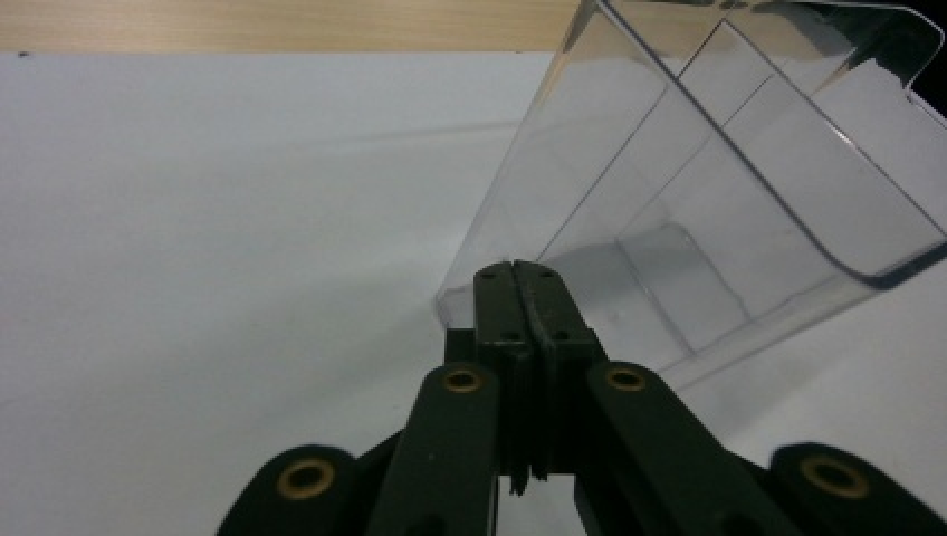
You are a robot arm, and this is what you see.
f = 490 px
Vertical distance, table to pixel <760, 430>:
0.0 cm
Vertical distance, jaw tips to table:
4.3 cm
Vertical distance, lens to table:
13.0 cm
